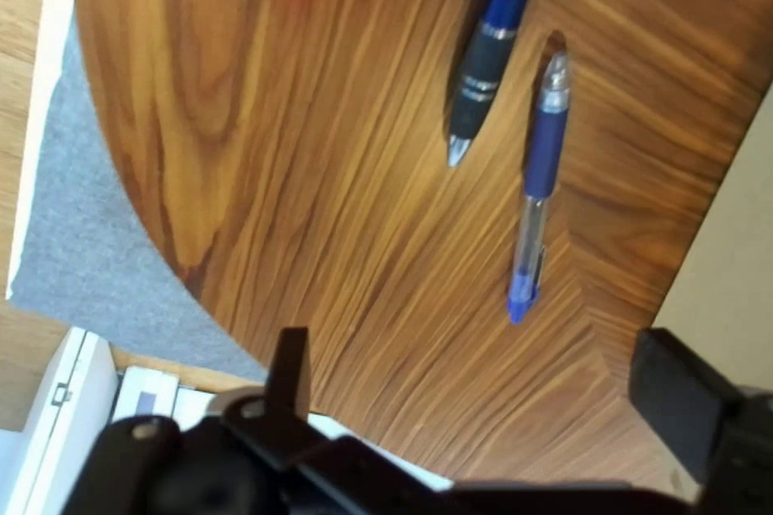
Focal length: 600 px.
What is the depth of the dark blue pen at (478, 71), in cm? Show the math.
Actual size ~ 1.4 cm
Edge pixels: (459, 64), (501, 80)
Apparent size = sqrt((501 - 459)**2 + (80 - 64)**2) = 45 px
Distance = focal length * actual size / apparent size = 600 * 1.4 / 45 = 18.7 cm
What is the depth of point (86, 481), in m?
0.094
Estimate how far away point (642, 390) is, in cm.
15.4
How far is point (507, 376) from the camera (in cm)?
34.5
